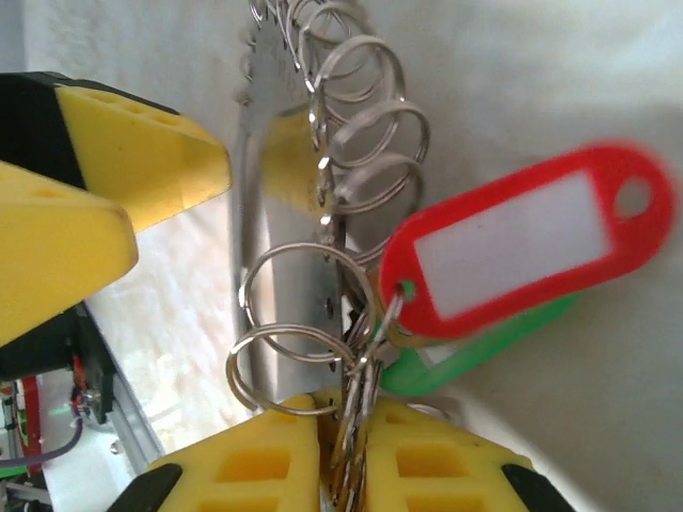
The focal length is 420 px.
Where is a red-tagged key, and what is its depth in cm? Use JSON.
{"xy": [546, 232], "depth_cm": 6.4}
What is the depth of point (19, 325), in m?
0.080
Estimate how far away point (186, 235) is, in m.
0.214
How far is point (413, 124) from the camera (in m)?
0.106
